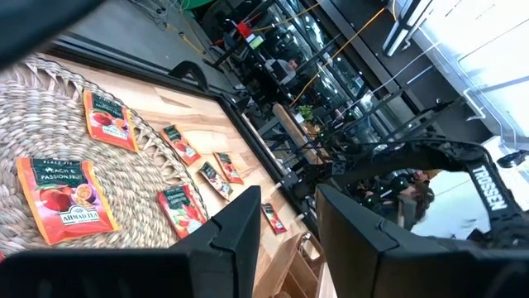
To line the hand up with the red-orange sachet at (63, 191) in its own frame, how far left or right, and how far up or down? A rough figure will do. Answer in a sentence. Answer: Aligning the claw with the red-orange sachet at (63, 191) in the gripper frame takes 18 centimeters to the left and 5 centimeters down.
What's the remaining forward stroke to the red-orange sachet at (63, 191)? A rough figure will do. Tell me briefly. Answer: Around 10 centimeters to go.
